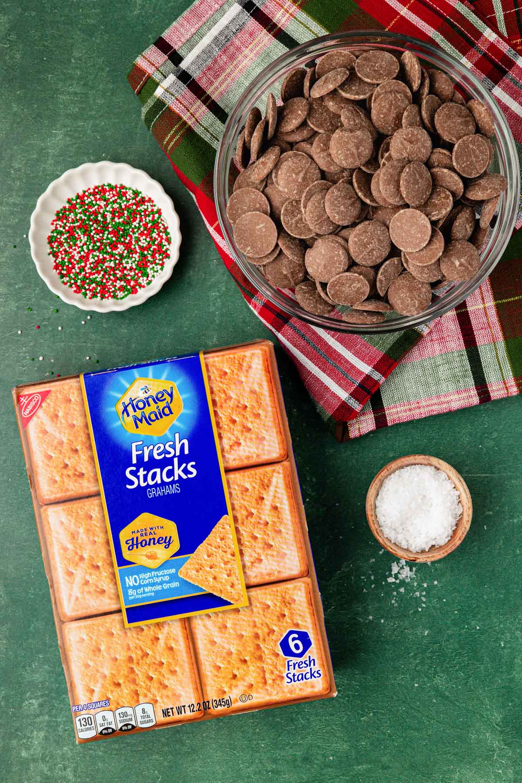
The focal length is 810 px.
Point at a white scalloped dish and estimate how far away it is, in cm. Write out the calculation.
Location: (76, 187)
Opposite edges: (65, 301), (126, 164)
Apparent size = sqrt((126 - 65)^2 + (301 - 164)^2) = 150 px
True size: about 8.9 cm
Depth = focal length * true size / apparent size = 810 * 8.9 / 150 = 48.1 cm
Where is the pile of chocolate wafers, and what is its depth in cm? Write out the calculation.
Location: (366, 185)
Opposite edges: (272, 284), (457, 92)
Apparent size = sqrt((457 - 272)^2 + (284 - 92)^2) = 267 px
True size: about 12.8 cm
Depth = focal length * true size / apparent size = 810 * 12.8 / 267 = 38.8 cm
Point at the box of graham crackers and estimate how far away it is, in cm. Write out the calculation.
Location: (173, 541)
Opposite edges: (142, 366), (204, 720)
Apparent size = sqrt((204 - 142)^2 + (720 - 366)^2) = 359 px
True size: about 19.1 cm
Depth = focal length * true size / apparent size = 810 * 19.1 / 359 = 43.1 cm
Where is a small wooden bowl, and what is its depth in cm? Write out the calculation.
Location: (459, 526)
Opposite edges: (389, 462), (448, 553)
Apparent size = sqrt((448 - 389)^2 + (553 - 462)^2) = 108 px
True size: about 6.1 cm
Depth = focal length * true size / apparent size = 810 * 6.1 / 108 = 45.8 cm
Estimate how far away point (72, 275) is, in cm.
47.9
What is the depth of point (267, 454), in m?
0.43
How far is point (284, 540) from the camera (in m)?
0.43
